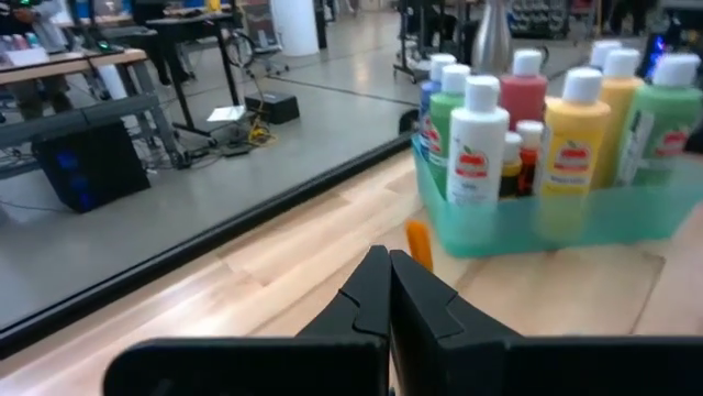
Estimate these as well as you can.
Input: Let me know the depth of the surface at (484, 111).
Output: I'd estimate 30.2 centimetres.
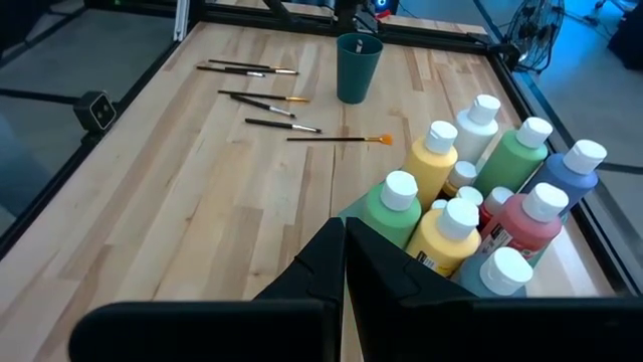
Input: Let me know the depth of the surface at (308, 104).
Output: I'd estimate 60.8 centimetres.
